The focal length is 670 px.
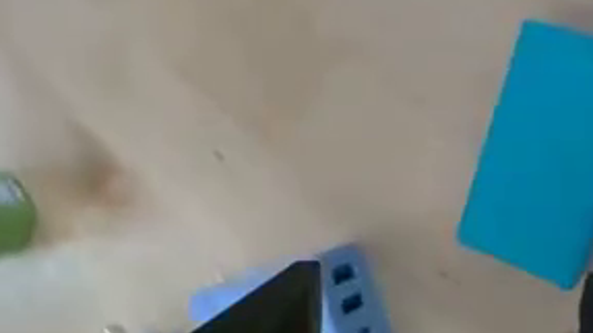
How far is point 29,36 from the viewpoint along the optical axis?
0.311m

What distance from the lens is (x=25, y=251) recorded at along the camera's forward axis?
1.065 ft

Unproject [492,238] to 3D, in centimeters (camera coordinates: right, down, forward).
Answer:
(5.1, 1.9, 16.9)

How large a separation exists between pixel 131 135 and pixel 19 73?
76mm

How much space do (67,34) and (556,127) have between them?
0.702 feet

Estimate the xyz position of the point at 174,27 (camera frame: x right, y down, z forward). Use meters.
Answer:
(-0.044, -0.051, 0.256)

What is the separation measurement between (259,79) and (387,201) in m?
0.064

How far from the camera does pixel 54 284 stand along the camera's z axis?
0.314 metres

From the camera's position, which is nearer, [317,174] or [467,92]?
[467,92]

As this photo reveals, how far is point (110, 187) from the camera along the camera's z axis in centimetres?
28.5

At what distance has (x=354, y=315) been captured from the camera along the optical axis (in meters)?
0.196

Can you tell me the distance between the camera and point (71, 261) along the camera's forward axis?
12.02 inches

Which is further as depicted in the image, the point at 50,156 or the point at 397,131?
the point at 50,156

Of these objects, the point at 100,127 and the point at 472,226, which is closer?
the point at 472,226

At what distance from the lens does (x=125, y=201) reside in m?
0.281

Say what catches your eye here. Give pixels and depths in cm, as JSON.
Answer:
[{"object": "teal block", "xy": [558, 154], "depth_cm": 15.6}]

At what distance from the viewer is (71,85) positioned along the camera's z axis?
0.970 feet

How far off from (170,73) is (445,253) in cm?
12.6
